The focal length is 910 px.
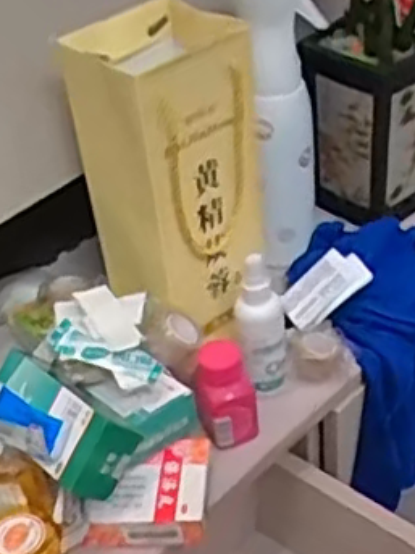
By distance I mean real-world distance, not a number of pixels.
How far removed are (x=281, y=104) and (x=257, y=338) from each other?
0.700 ft

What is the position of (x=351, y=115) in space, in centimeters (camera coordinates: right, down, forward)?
(13.5, -15.0, 87.6)

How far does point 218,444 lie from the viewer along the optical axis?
716 millimetres

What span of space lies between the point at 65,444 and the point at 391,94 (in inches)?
17.12

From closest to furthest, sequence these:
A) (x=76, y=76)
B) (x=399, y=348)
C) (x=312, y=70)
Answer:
(x=76, y=76)
(x=399, y=348)
(x=312, y=70)

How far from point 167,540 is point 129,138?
293 millimetres

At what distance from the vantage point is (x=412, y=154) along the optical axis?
2.959ft

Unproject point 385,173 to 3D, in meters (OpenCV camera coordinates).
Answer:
(0.173, -0.099, 0.902)

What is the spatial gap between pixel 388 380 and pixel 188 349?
0.207 m

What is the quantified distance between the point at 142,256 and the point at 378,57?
29.5 centimetres

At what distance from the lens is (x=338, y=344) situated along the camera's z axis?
77.3 cm

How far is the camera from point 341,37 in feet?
2.895

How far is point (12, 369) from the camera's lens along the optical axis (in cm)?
69.7

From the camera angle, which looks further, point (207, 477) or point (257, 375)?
point (257, 375)

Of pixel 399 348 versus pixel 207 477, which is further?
pixel 399 348

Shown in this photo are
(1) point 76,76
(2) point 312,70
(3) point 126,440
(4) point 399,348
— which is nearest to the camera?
(3) point 126,440

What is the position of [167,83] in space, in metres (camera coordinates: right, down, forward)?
(-0.028, -0.132, 0.651)

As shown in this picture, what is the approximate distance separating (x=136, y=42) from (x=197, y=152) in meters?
0.110

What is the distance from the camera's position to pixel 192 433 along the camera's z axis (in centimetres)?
69.3

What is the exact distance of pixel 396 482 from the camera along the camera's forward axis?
2.832 feet

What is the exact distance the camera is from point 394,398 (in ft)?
2.658

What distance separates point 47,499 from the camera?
2.149 ft

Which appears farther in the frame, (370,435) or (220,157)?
(370,435)
